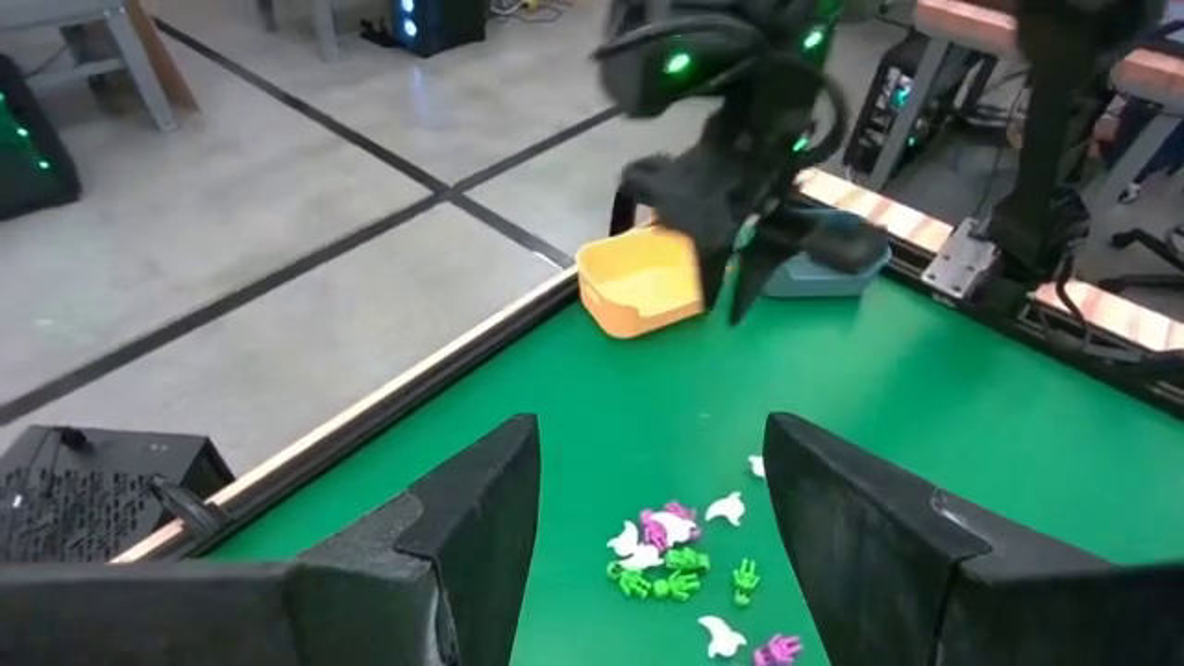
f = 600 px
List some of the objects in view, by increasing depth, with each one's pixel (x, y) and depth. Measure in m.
1. green hand toy: [681, 585]; 0.451 m
2. green hand toy: [631, 583]; 0.452 m
3. green hand toy: [746, 579]; 0.458 m
4. green hand toy: [685, 559]; 0.462 m
5. white plastic toy: [646, 555]; 0.467 m
6. white plastic toy: [626, 542]; 0.477 m
7. pink hand toy: [653, 533]; 0.479 m
8. white plastic toy: [678, 530]; 0.481 m
9. white plastic toy: [731, 507]; 0.506 m
10. yellow plastic bin: [639, 282]; 0.701 m
11. black computer tower: [69, 494]; 0.786 m
12. black computer tower: [890, 89]; 2.747 m

